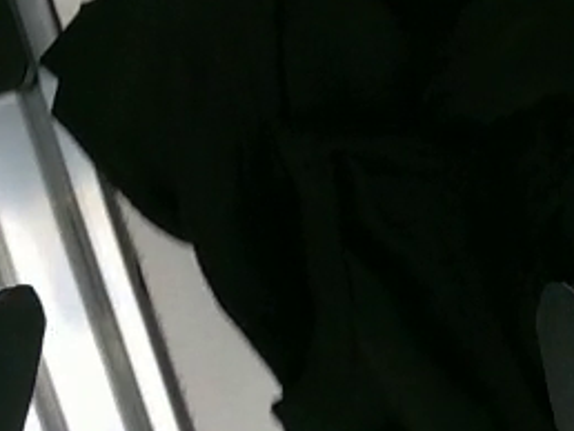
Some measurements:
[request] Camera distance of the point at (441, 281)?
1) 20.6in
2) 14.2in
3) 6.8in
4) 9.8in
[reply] 4
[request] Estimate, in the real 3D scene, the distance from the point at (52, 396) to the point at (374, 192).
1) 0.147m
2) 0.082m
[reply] 1
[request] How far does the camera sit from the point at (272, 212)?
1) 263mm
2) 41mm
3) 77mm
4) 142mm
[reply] 1
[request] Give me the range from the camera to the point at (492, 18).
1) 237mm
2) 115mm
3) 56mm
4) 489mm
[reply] 1
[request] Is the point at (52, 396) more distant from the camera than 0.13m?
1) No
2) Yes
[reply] 2
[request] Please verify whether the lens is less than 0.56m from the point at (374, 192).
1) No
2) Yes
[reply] 2
